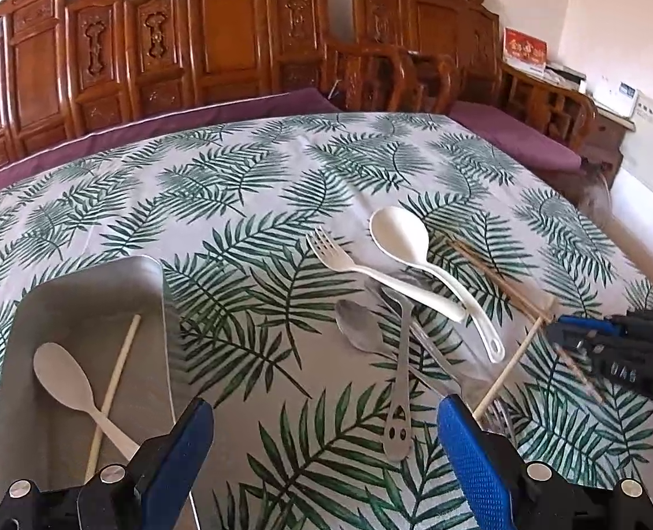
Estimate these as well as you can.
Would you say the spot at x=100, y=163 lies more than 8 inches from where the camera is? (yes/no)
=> Yes
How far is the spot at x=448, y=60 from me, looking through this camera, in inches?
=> Approximately 28.5 inches
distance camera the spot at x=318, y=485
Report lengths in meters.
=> Approximately 0.166 meters
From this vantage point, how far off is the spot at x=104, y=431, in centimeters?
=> Approximately 16.8 centimeters
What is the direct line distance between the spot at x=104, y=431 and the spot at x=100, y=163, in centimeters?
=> Approximately 46.8 centimeters
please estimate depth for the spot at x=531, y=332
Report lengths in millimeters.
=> Approximately 256 millimeters
